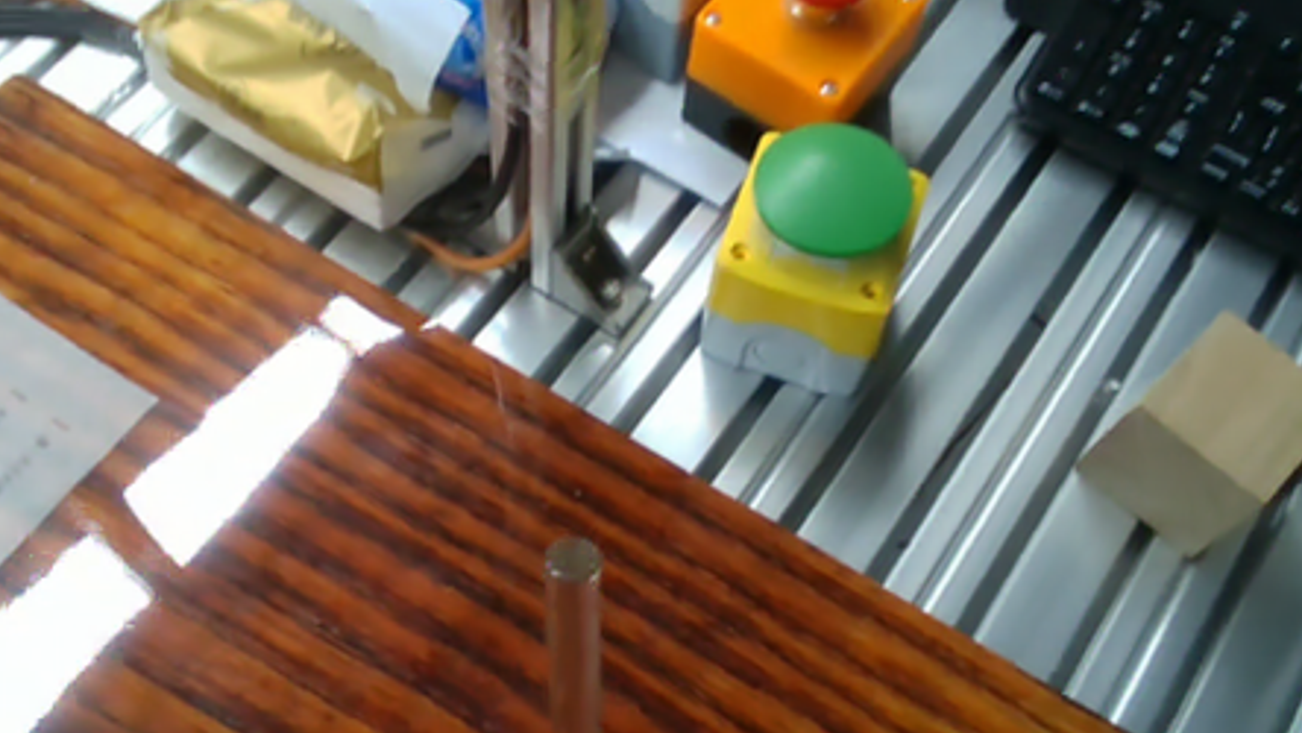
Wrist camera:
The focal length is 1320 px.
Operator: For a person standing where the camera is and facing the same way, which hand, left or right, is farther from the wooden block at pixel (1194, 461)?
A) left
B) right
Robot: A
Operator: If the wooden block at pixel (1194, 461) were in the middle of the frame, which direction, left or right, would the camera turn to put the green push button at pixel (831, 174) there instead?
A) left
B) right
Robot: A
